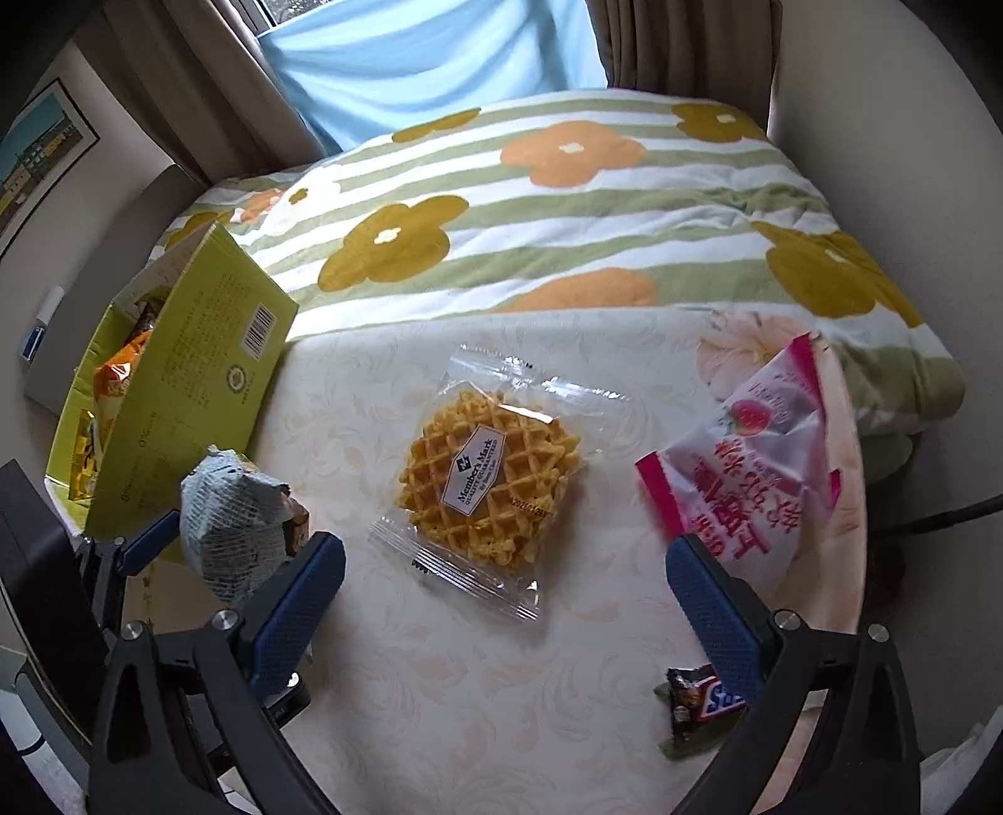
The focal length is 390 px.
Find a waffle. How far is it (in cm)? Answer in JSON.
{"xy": [489, 477], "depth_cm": 17.5}
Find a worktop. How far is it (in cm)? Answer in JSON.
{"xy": [439, 690], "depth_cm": 16.4}
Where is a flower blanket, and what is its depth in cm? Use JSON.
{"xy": [565, 207], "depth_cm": 55.4}
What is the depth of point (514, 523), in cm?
17.0
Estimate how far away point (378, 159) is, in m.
0.791
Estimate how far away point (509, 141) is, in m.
0.670
